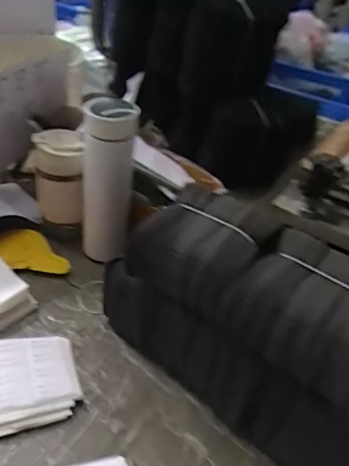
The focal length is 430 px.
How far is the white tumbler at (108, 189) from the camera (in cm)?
59.1
